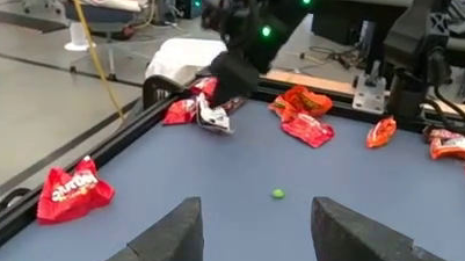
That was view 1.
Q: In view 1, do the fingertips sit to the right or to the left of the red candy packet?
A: Right
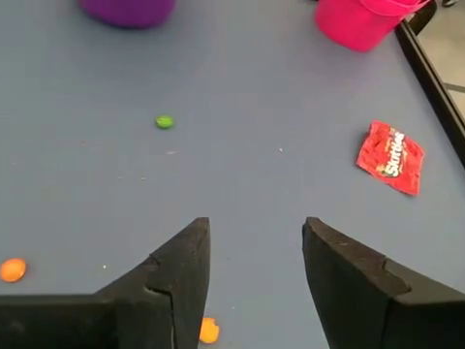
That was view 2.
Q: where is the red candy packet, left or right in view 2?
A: Right
